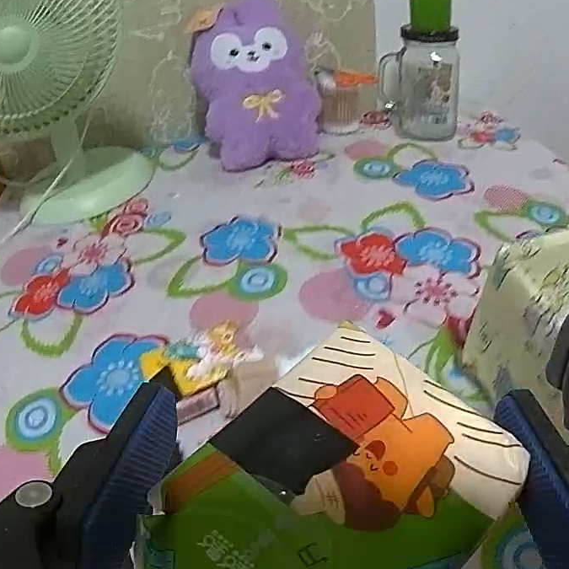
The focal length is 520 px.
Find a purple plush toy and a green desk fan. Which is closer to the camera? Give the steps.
Purple plush toy: at (249, 67), depth ≈ 56.9 cm
Green desk fan: at (14, 32), depth ≈ 36.4 cm
Comparison: 36.4 < 56.9
Closer: green desk fan
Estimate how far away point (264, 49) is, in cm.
57.8
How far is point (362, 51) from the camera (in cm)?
70.2
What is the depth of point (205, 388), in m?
0.301
